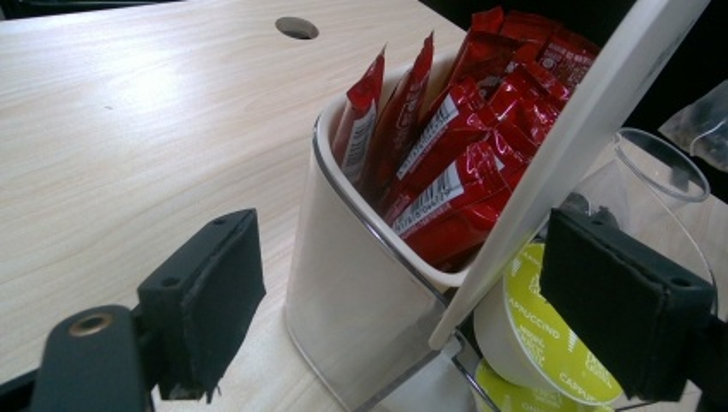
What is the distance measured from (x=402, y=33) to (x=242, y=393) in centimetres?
45.3

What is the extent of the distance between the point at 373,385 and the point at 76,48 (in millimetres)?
354

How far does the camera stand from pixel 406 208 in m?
0.140

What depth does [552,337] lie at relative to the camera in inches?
4.67

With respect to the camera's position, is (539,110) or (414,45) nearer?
(539,110)

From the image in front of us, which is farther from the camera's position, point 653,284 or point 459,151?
point 459,151

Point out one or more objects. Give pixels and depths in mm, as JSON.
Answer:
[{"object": "white tub", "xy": [344, 284], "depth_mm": 130}]

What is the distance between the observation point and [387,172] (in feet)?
0.488

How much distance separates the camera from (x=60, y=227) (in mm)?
213

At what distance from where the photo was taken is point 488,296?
0.429 ft

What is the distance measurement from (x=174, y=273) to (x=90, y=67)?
32.4cm

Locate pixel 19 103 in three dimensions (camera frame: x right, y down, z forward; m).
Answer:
(-0.241, -0.072, 0.259)

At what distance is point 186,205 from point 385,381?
0.176 meters

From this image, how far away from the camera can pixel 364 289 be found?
4.72 inches

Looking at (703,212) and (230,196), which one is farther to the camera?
(703,212)

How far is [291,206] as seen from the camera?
0.266 m

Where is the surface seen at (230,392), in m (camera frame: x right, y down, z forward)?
(-0.067, 0.093, 0.185)

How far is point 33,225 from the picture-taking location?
0.210m
